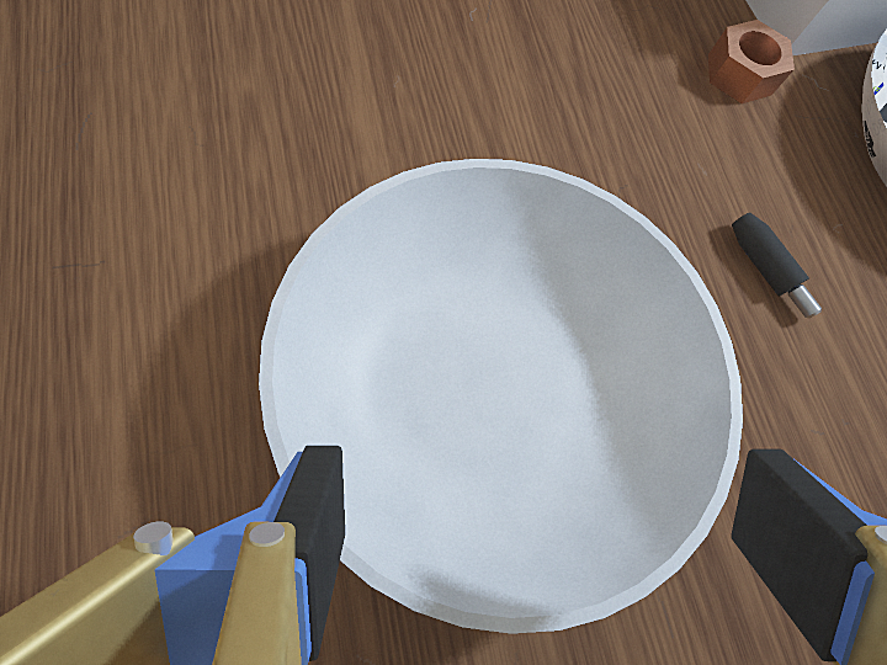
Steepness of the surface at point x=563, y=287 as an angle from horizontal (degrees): 29
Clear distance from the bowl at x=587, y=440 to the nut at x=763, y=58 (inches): 4
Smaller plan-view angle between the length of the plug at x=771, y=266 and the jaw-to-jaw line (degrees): 61
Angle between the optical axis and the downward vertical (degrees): 22
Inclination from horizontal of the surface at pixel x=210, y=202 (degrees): 0
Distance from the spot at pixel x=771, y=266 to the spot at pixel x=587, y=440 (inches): 3
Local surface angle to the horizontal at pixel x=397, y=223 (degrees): 55
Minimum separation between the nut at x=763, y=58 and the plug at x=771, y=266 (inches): 2
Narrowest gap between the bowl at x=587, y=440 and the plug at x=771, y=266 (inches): 2
